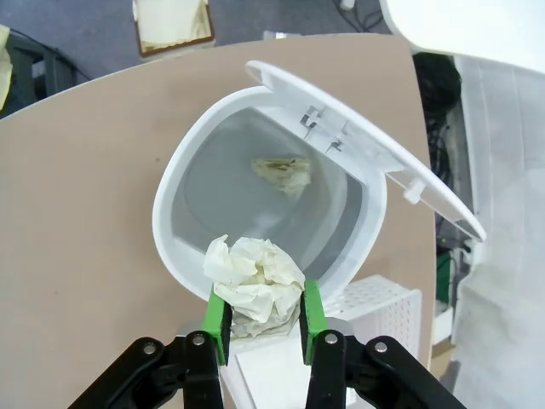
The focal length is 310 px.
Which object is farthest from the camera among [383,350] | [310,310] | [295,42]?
[295,42]

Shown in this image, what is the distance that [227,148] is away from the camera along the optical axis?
0.296 m

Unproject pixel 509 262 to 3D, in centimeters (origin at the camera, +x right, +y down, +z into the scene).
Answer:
(114.2, 24.1, 116.5)

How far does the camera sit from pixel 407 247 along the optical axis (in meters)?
0.364

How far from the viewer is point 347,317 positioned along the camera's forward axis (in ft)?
0.878

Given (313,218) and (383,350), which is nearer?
(383,350)

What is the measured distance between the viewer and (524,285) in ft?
3.521

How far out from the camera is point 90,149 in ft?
0.866

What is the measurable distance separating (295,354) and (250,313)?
273mm

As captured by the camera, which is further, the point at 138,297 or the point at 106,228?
the point at 138,297

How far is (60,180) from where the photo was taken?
0.858ft

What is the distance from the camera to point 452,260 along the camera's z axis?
133.8 centimetres

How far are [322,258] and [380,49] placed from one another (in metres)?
0.252

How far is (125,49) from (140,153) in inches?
38.73

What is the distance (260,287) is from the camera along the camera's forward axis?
0.122m

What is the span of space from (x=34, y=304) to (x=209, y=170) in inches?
10.42

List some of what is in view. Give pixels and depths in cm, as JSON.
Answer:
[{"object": "open white plastic bin", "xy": [170, 221], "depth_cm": 16.8}]

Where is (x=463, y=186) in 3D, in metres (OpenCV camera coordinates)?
(0.985, -0.137, 1.381)
